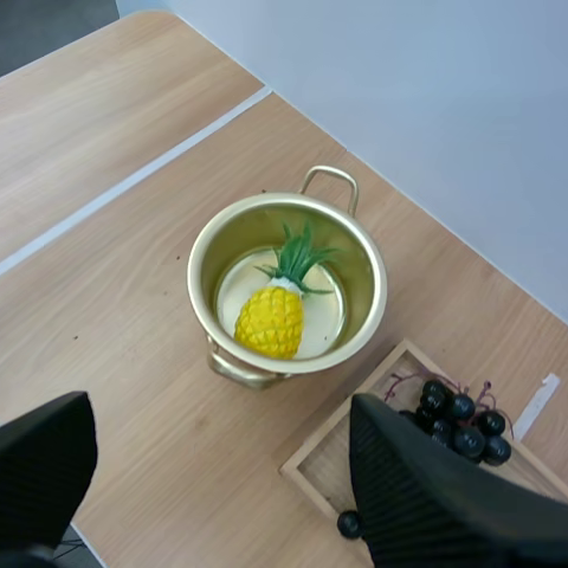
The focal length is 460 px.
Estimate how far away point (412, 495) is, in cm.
7.5
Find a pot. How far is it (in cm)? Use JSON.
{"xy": [249, 227], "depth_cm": 42.5}
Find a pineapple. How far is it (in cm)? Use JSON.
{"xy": [272, 320], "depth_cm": 37.7}
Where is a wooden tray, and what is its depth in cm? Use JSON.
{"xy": [316, 468], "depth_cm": 37.7}
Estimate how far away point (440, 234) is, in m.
0.500
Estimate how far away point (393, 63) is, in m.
0.420
